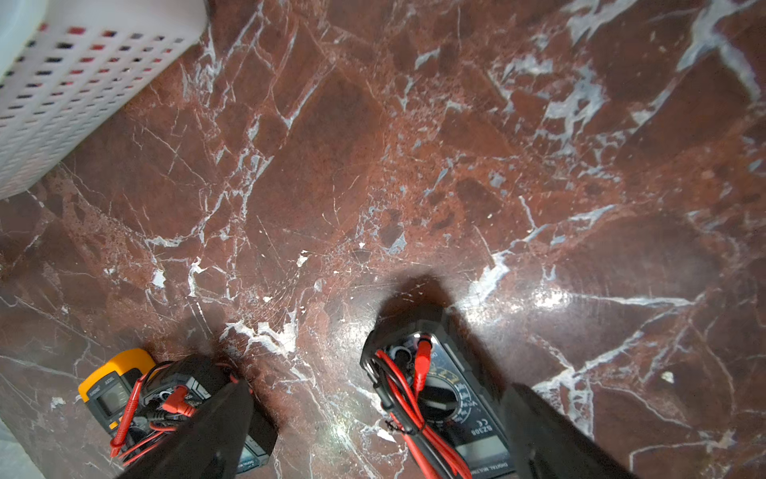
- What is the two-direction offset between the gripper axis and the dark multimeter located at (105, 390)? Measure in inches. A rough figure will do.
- Left by 11 in, down by 6 in.
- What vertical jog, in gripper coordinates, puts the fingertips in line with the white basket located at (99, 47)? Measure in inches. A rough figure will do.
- Up by 4 in.
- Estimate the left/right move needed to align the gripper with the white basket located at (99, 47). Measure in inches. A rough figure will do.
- Left by 5 in.
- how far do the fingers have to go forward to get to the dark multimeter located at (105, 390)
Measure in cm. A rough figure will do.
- 12 cm.
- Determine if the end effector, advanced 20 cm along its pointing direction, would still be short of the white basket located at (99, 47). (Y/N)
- N.
